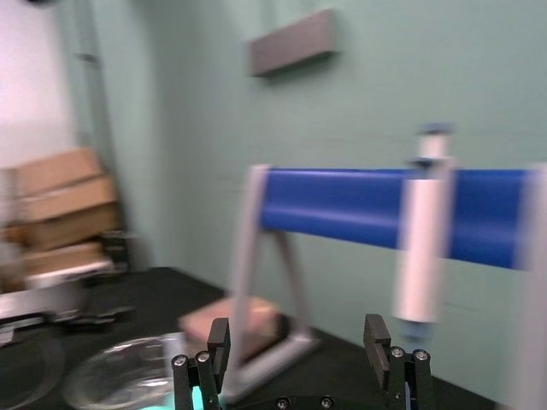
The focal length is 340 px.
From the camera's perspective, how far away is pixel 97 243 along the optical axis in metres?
1.741

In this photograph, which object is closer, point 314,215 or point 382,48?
point 314,215

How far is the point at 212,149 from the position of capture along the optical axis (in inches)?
44.54

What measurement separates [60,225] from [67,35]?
1.222m

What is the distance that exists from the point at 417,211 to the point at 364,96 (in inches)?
20.74

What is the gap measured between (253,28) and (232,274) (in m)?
0.778

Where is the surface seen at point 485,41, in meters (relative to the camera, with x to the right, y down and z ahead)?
(0.334, -0.270, 0.532)

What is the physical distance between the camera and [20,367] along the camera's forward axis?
1.597 ft

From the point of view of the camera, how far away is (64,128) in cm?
228.0

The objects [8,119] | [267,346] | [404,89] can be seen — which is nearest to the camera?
[267,346]

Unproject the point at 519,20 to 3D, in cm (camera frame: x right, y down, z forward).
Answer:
(36.1, -28.3, 49.8)

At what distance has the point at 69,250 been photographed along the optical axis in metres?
1.584

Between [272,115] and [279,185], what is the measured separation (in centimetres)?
57.0

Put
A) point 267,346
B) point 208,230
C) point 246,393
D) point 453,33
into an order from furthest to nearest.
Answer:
point 208,230, point 453,33, point 267,346, point 246,393

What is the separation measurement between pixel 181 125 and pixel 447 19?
3.067 feet

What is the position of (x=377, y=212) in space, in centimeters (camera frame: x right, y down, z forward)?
(8.8, 0.2, 29.5)

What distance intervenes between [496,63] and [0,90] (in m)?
2.603

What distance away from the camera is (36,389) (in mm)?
438

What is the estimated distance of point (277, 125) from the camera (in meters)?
0.895

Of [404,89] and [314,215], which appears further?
[404,89]

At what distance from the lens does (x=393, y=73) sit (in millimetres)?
647

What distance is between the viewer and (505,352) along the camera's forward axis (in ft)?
1.932

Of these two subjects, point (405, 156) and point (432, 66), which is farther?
point (405, 156)
